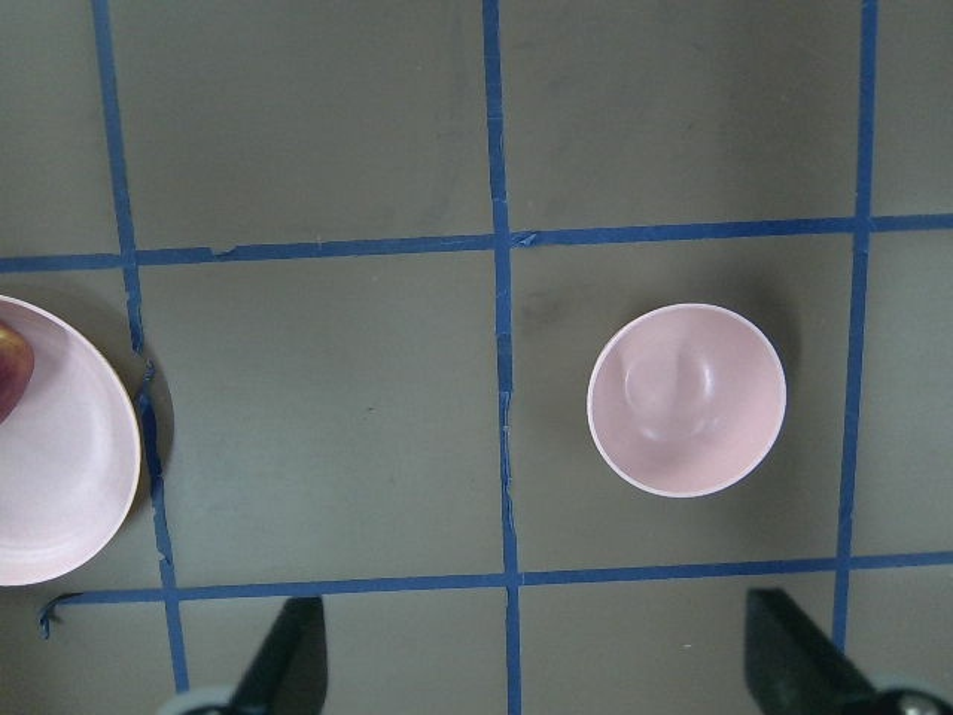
Would moving the gripper left in the camera's view bring it closer to the apple?
=> Yes
Scanning the camera image from right to left, does the apple show up earlier than the gripper?
=> No
